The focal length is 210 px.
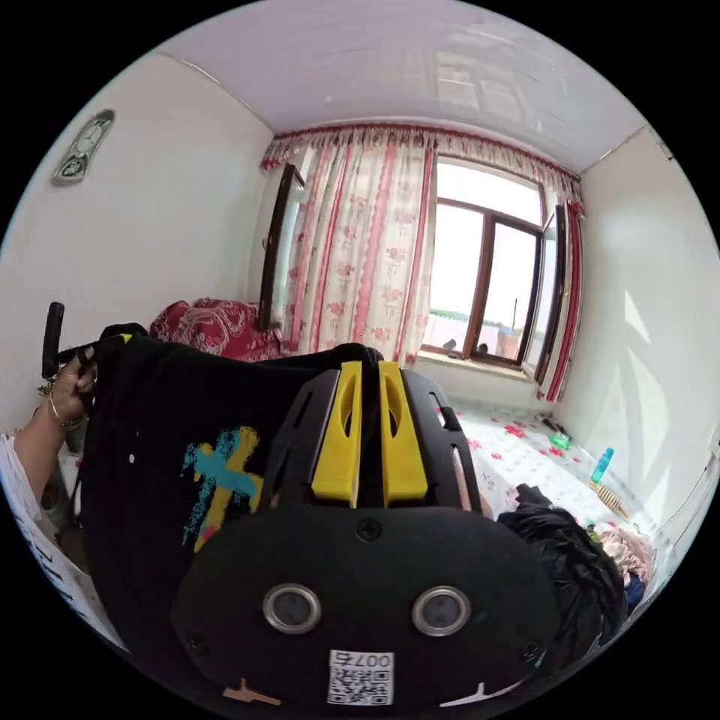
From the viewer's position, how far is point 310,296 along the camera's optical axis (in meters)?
2.06

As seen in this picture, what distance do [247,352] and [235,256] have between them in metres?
1.27

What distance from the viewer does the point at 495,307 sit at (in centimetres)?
210.3

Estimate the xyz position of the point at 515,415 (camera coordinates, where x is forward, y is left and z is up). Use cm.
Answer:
(196.7, -171.9, -51.6)

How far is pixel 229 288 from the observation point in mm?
2118

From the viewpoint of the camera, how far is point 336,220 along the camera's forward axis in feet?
6.25

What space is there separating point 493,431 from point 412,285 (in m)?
1.54

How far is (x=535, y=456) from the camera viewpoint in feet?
4.07

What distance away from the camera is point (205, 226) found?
1.54m

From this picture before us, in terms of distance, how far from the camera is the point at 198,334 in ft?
4.34

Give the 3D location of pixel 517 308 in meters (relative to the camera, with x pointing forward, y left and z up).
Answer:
(2.041, -1.842, 0.712)

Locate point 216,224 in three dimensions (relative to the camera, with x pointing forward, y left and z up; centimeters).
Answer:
(163.9, 157.7, 155.7)

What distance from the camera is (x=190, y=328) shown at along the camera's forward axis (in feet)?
4.30

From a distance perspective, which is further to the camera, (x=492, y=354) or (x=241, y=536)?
(x=492, y=354)

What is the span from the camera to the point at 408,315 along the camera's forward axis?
195.7 centimetres

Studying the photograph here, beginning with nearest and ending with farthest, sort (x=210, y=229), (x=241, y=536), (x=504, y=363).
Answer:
(x=241, y=536) → (x=210, y=229) → (x=504, y=363)

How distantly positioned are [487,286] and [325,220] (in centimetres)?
191.8

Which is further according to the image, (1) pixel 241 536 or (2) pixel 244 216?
(2) pixel 244 216

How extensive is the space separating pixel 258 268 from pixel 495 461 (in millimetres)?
3116

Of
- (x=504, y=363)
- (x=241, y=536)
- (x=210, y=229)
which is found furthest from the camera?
(x=504, y=363)

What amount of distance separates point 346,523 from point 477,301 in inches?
100.42

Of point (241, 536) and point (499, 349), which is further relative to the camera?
point (499, 349)

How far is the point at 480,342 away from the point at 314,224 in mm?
2266
